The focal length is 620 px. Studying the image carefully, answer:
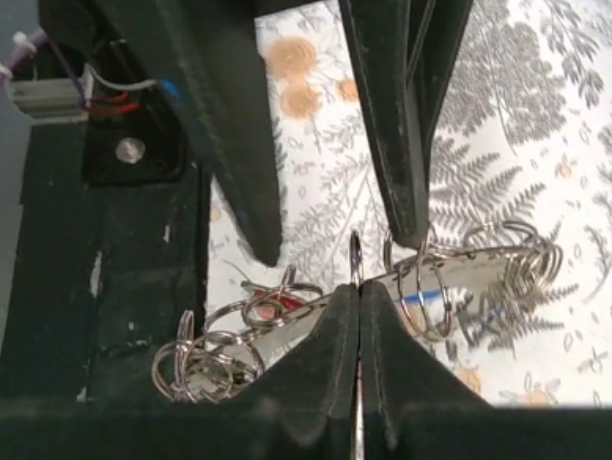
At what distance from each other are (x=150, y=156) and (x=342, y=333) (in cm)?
35.7

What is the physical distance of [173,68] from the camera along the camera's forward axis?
0.446ft

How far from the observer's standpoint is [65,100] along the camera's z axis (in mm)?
472

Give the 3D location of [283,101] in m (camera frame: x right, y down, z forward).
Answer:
(-0.015, -0.093, 0.451)

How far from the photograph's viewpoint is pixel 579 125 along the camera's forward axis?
417 mm

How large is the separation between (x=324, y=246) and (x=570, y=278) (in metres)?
0.157

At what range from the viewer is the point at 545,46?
0.446 meters

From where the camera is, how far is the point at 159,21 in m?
0.132

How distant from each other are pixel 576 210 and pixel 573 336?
85 mm

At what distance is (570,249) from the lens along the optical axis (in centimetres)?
38.2

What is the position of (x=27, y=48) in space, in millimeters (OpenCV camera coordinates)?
(-214, -141, 495)

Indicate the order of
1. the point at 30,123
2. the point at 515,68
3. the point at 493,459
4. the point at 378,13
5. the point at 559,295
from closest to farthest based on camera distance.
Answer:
the point at 493,459 < the point at 378,13 < the point at 559,295 < the point at 515,68 < the point at 30,123

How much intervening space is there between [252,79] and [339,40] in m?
0.327

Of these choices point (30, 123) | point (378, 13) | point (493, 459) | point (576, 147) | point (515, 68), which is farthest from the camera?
point (30, 123)

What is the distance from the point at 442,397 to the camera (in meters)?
0.078

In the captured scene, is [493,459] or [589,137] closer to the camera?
[493,459]

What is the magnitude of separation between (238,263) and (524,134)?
215 mm

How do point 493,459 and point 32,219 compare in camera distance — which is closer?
point 493,459

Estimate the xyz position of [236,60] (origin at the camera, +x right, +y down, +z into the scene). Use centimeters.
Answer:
(-1.7, -4.2, 15.5)

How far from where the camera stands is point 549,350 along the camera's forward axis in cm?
35.9

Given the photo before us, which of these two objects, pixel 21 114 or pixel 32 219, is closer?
pixel 32 219

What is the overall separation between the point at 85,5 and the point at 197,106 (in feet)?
0.845

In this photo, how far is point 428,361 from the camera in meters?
0.093
